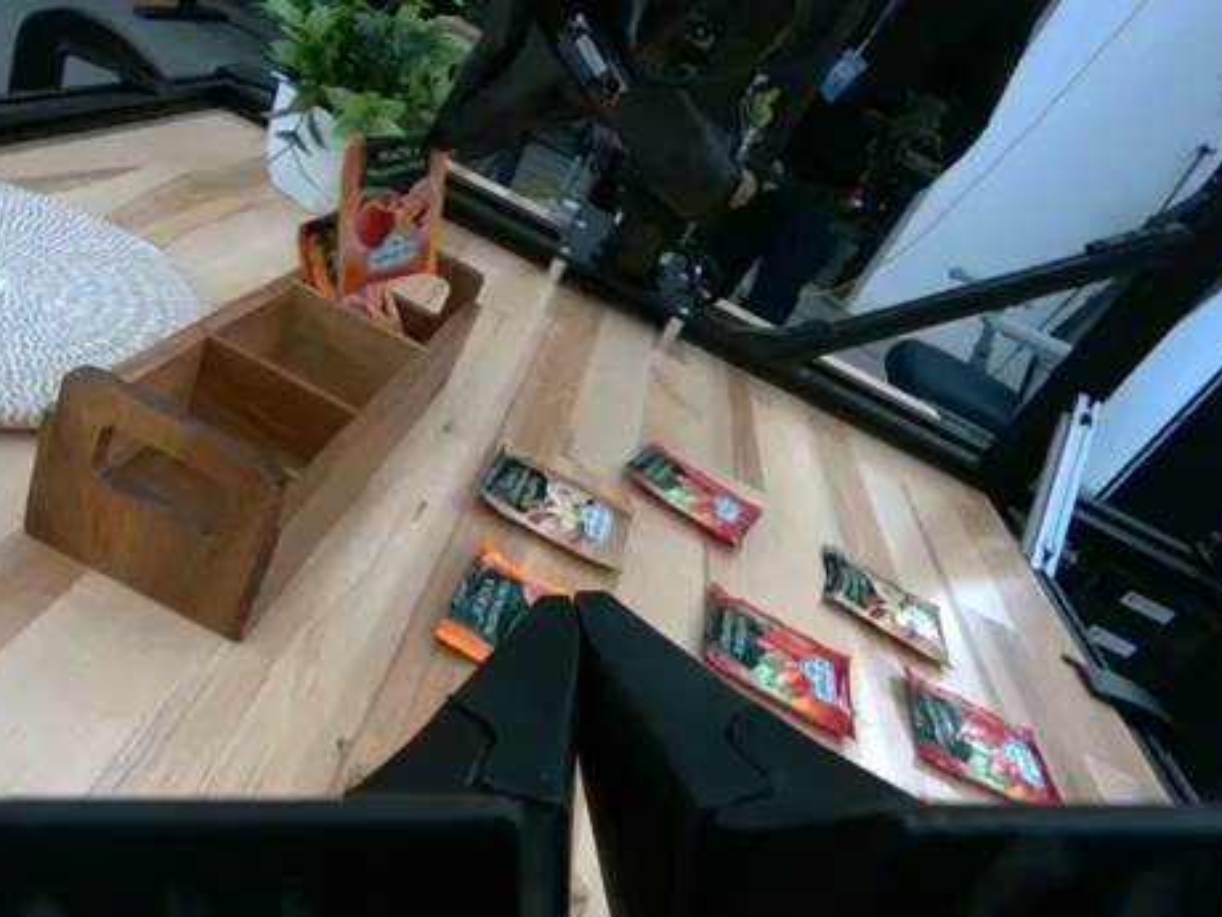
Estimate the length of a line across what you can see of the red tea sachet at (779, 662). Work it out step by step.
Real size ≈ 7.3 cm
Opposite edges: (707, 623), (852, 702)
Apparent size = sqrt((852 - 707)^2 + (702 - 623)^2) = 165 px
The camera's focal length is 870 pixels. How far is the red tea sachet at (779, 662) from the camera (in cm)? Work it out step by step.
Depth = focal length * real size / apparent size = 870 * 7.3 / 165 = 38.5 cm
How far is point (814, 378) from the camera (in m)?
0.753
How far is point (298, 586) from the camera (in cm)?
30.8
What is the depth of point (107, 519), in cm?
26.4
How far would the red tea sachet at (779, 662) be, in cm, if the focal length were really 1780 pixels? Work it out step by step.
Depth = focal length * real size / apparent size = 1780 * 7.3 / 165 = 78.8 cm
